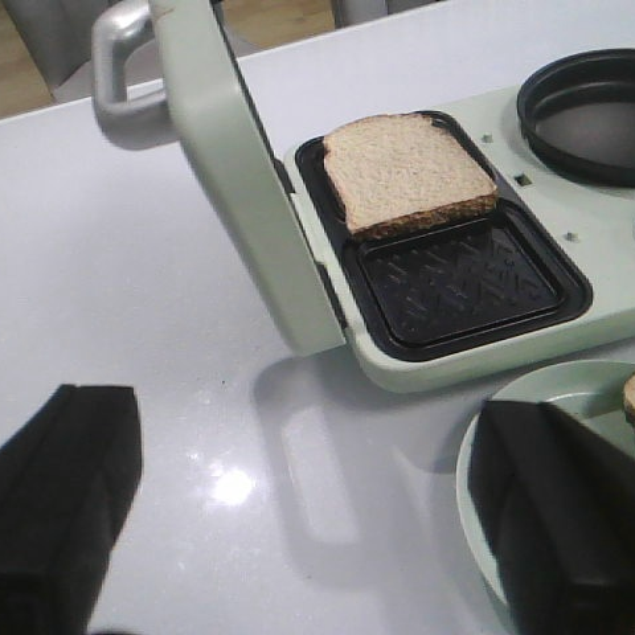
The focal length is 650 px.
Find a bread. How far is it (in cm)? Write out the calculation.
Pixel: (401, 175)
Endpoints: (334, 188), (469, 155)
Span in the image = √((469 - 334)² + (188 - 155)²) = 139 px
True span ≈ 10.3 cm
Depth = focal length × true span / span in the image = 650 × 10.3 / 139 = 48.2 cm
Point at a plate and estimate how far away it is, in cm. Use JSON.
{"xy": [586, 389], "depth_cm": 40.1}
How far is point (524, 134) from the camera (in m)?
0.494
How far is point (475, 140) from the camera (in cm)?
51.3
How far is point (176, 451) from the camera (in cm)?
42.5
